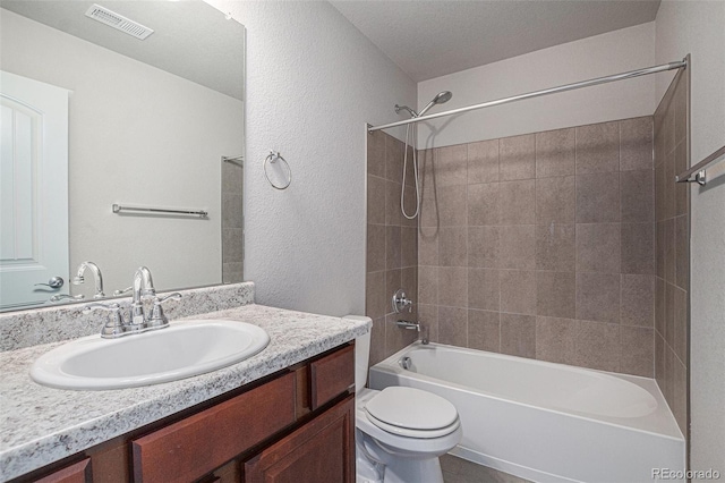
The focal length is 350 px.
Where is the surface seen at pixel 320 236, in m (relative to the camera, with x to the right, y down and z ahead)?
(-0.22, -0.03, 1.79)

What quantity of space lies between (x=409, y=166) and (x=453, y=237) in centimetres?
64

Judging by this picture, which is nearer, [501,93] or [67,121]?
[67,121]

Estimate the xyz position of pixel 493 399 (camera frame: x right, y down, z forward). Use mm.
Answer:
(681, 822, 1796)

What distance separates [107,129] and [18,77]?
0.67 ft

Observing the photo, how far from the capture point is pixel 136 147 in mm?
1085

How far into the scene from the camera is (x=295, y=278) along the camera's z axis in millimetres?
1619

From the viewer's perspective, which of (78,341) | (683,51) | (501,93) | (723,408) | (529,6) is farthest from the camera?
(501,93)

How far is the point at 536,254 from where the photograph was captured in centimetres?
232

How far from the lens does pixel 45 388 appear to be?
2.00 ft

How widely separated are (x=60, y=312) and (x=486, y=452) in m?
1.95

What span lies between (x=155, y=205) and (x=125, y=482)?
822mm

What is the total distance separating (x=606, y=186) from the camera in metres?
2.11

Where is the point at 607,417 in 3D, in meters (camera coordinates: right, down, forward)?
(1.14, 0.82, 1.60)

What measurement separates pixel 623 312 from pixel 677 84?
4.12 ft

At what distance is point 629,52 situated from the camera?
206 cm

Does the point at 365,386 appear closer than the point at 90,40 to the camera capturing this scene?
No

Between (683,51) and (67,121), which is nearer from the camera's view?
(67,121)

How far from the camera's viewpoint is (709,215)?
3.81 ft

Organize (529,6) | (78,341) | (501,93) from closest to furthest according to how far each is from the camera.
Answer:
1. (78,341)
2. (529,6)
3. (501,93)

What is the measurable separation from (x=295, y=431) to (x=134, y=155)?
944mm

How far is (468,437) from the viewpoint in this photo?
1878mm

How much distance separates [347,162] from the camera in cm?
200
